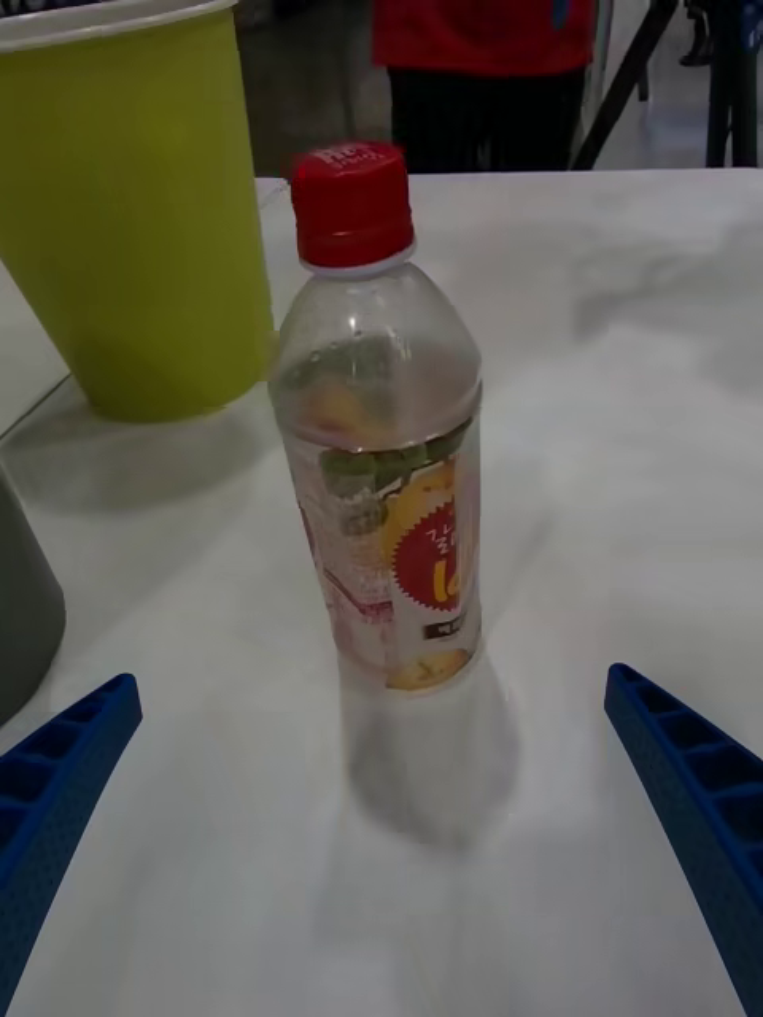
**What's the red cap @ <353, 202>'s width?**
Around 2.8 centimeters, I'd say.

